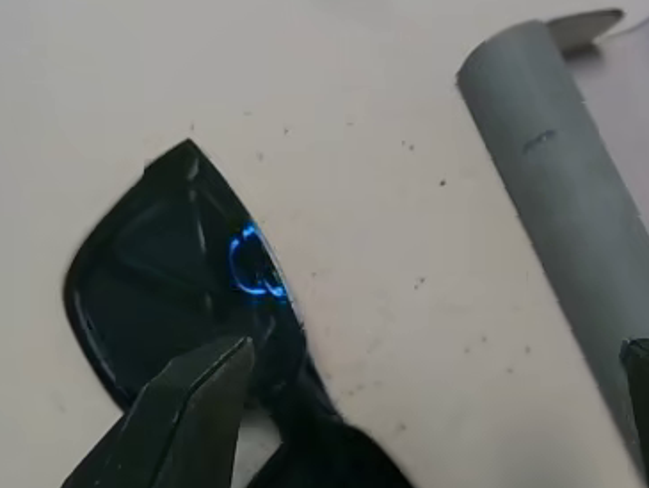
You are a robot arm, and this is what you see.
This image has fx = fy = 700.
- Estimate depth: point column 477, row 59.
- 209 mm
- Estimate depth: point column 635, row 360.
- 111 mm
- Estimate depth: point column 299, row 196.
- 197 mm
